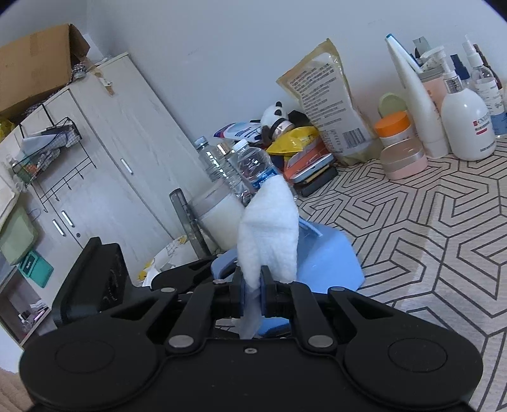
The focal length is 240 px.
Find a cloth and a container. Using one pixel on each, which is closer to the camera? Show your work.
Cloth: at (268, 230), depth ≈ 12.3 cm
Container: at (402, 159), depth ≈ 25.0 cm
Depths: 12.3 < 25.0
Answer: cloth
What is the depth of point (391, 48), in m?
0.183
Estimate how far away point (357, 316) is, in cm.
6.6
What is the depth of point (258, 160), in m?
0.412
